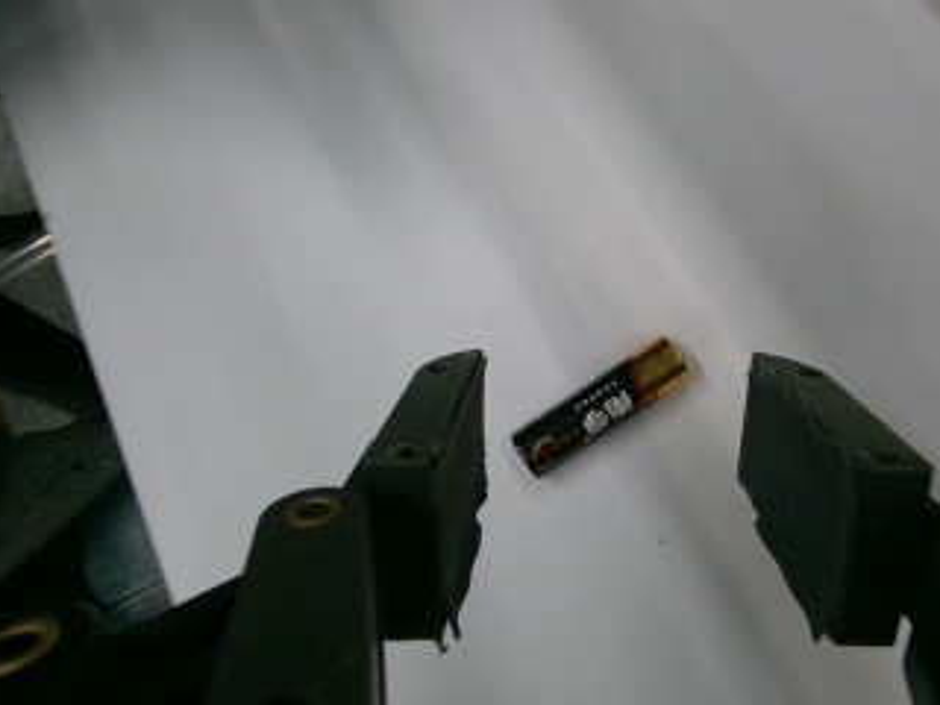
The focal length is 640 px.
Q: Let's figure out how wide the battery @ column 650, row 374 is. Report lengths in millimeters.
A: It measures about 13mm.
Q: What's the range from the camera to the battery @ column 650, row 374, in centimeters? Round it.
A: It's roughly 17cm from the lens.
